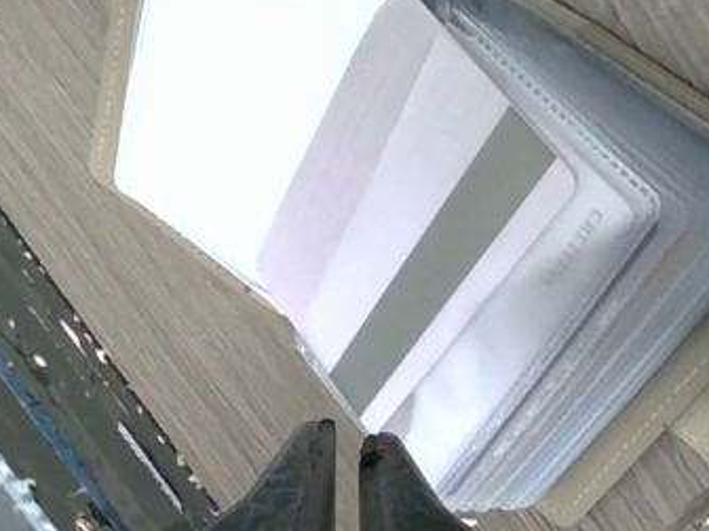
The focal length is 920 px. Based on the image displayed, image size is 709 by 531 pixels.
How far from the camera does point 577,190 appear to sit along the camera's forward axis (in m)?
0.153

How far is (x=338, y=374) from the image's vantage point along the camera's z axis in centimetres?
20.9

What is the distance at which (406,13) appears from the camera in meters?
0.168

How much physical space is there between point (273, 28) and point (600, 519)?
134 millimetres

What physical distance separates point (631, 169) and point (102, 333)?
202mm

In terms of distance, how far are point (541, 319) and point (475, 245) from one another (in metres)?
0.018

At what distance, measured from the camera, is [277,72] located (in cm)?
19.0

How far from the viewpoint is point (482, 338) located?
0.575ft

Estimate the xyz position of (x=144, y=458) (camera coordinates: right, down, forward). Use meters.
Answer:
(-0.074, 0.068, 0.319)

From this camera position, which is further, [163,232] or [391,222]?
[163,232]

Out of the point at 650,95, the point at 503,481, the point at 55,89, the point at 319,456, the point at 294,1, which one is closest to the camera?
the point at 319,456

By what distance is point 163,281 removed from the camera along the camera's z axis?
10.60 inches

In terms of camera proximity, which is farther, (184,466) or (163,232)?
(184,466)

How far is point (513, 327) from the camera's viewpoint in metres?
0.170

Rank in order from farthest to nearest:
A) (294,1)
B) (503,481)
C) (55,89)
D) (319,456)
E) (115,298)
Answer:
(115,298), (55,89), (503,481), (294,1), (319,456)

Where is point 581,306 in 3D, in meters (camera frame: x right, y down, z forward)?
(0.040, 0.007, 0.162)

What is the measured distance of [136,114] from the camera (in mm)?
218

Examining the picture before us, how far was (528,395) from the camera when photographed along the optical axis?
0.179 m

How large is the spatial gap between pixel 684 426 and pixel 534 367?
4.1 cm

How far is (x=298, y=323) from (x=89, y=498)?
17.5 centimetres

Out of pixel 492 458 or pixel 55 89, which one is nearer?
pixel 492 458

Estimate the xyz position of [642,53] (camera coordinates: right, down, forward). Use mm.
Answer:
(51, -37, 164)
